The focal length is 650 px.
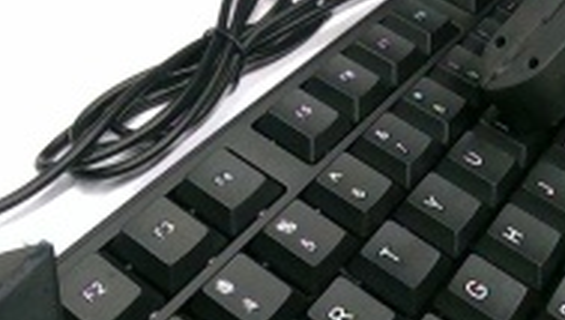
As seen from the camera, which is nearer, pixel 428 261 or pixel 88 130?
pixel 428 261

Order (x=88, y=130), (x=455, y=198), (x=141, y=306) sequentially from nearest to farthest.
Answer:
(x=141, y=306) < (x=455, y=198) < (x=88, y=130)

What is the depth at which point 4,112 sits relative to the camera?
18.8 centimetres

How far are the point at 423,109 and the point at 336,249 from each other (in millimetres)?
52

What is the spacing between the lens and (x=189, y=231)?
0.136 m

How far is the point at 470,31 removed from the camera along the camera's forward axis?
195 millimetres

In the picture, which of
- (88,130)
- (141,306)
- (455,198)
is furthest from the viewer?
(88,130)

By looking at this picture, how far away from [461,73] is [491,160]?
3.2 centimetres

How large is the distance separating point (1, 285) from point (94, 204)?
9.3cm

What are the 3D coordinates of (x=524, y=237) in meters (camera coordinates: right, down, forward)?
(0.055, 0.018, 0.144)

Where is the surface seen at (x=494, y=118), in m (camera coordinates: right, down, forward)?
(0.056, -0.011, 0.169)

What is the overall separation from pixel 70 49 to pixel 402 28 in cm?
10.2

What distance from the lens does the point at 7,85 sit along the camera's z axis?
0.196m

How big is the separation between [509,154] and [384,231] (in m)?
0.044

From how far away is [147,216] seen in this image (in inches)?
5.44

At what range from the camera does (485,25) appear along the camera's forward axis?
197 millimetres

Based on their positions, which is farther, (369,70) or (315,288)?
(369,70)

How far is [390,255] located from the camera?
137 millimetres

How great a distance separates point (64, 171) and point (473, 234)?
0.326 ft

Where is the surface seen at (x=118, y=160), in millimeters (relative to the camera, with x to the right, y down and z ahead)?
(-43, 0, 176)

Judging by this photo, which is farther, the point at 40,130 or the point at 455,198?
the point at 40,130

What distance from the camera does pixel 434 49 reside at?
19.2cm

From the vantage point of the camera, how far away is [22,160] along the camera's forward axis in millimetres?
177
